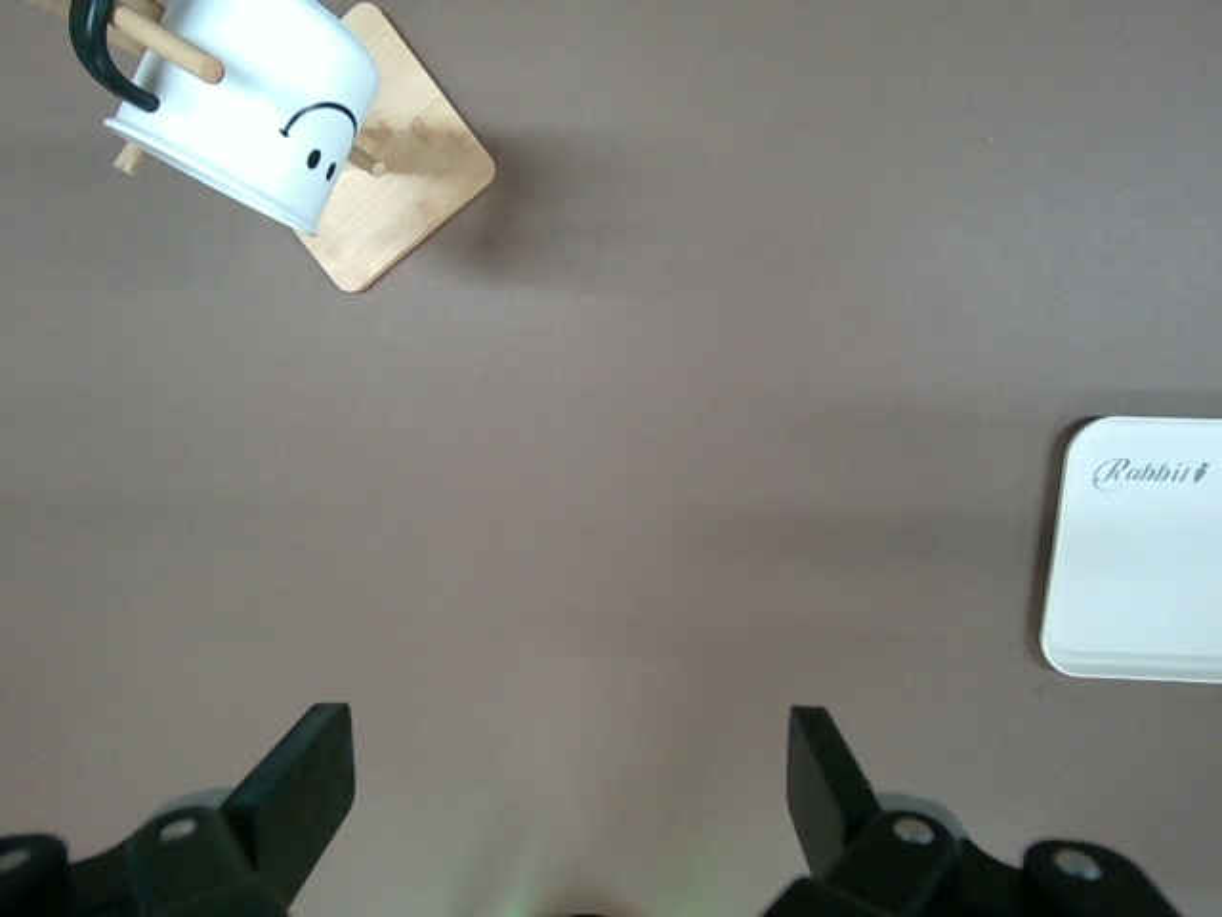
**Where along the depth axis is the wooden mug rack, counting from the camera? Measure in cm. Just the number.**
58.1

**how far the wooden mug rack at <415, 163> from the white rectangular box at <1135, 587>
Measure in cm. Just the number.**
68.1

